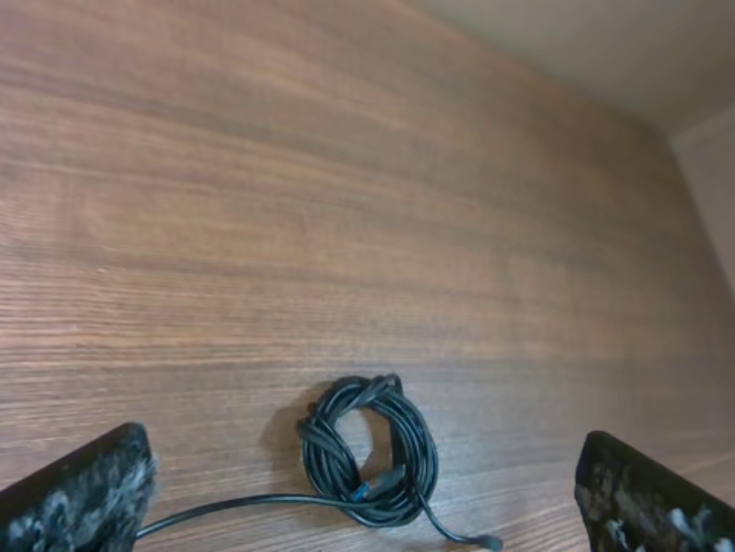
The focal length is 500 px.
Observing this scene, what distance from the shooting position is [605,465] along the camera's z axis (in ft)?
0.28

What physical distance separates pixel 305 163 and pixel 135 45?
129 millimetres

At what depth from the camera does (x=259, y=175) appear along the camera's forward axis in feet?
1.09

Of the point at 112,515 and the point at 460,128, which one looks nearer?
the point at 112,515

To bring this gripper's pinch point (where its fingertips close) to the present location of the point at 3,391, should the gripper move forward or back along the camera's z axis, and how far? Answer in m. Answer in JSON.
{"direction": "forward", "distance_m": 0.117}

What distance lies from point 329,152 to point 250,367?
17.8 cm

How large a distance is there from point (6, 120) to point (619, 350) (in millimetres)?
545

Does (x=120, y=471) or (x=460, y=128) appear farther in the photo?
(x=460, y=128)

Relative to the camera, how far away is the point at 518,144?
54.9 cm

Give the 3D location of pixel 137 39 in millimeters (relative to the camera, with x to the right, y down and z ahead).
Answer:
(-146, -150, 314)

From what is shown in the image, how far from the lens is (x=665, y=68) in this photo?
0.70m

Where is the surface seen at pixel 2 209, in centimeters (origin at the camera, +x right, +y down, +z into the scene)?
(-17.5, -3.2, 23.7)

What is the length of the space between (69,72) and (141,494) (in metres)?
0.28

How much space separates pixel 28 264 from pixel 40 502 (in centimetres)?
21.1

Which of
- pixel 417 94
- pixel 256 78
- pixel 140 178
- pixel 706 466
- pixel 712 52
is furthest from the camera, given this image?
pixel 712 52

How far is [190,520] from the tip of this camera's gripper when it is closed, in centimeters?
18.3

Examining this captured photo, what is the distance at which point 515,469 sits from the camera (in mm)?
370

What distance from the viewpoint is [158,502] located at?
0.23 meters

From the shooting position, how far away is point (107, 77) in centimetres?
29.3

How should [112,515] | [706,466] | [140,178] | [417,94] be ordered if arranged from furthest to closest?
1. [706,466]
2. [417,94]
3. [140,178]
4. [112,515]

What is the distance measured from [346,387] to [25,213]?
18.9cm

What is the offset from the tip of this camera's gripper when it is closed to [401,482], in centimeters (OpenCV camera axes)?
(2.0, 8.5, 18.9)

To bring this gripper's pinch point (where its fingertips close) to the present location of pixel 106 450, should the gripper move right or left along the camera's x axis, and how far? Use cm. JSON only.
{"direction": "left", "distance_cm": 4.2}

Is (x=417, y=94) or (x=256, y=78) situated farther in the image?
(x=417, y=94)

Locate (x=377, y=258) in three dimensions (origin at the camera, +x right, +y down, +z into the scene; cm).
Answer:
(0.7, -1.3, 36.6)

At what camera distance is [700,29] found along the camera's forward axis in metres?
0.64

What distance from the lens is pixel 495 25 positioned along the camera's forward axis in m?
0.59
